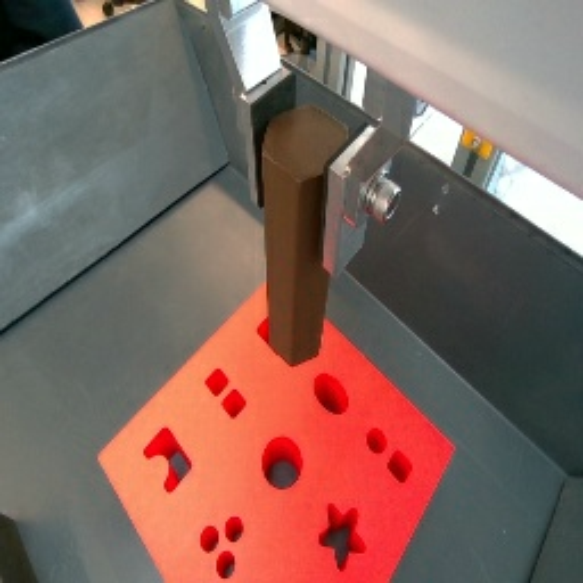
Next, the distance between the spot at 285,196 and the spot at 540,472. I need it in centimeters.
39.3 cm.
Estimate the distance from the camera to the spot at 162,565. I need it in centimeters.
27.5 cm.
Can you tell me which is farther away, the spot at 452,358 or the spot at 203,554?
The spot at 452,358.
Estimate the camera's range to the spot at 37,67. I need it in centimeters.
40.8 cm.
Between the spot at 285,196 and the spot at 540,472, which is at greater depth?
The spot at 540,472.
From this vantage point, how far off is the spot at 436,237 in centimeters?
35.5 cm.
